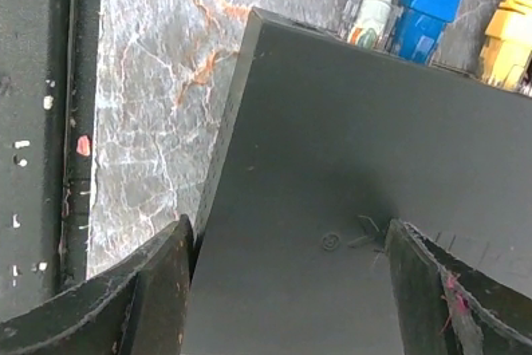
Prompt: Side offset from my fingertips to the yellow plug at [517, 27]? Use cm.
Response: 6.5 cm to the right

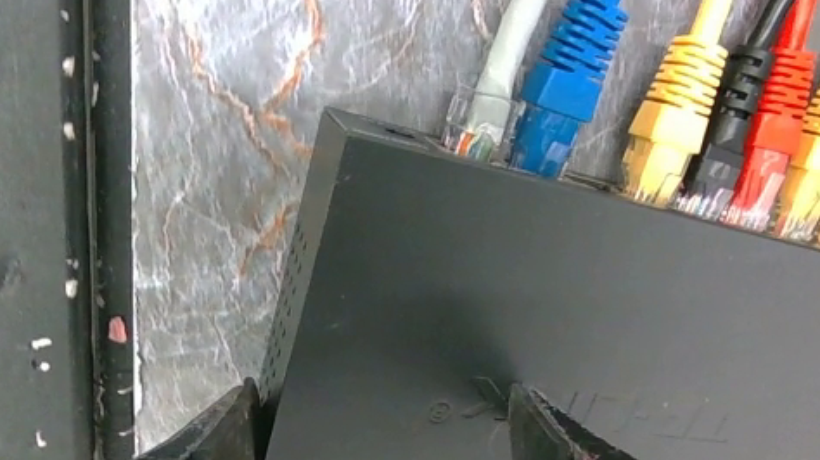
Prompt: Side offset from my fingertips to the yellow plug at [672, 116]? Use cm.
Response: 6.1 cm to the right

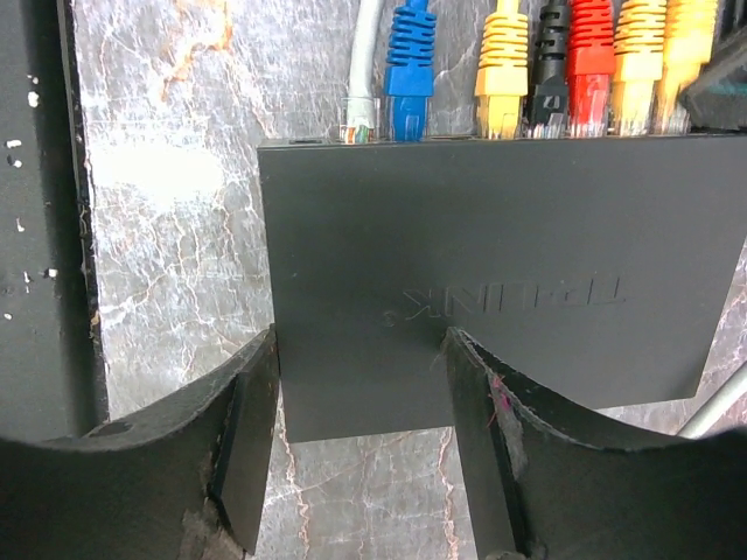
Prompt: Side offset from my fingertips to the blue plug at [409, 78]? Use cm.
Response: 1.3 cm to the right

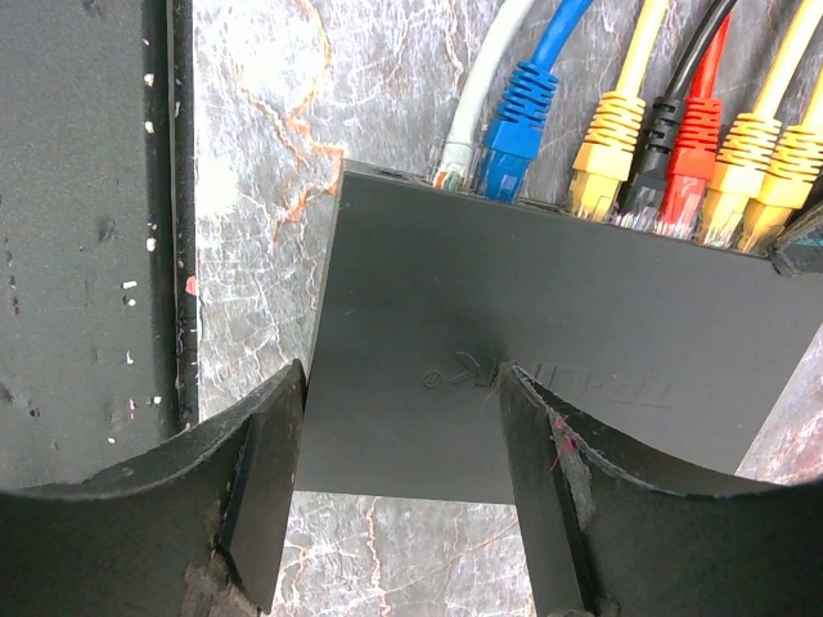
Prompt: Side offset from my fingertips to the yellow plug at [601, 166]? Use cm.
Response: 5.8 cm to the right

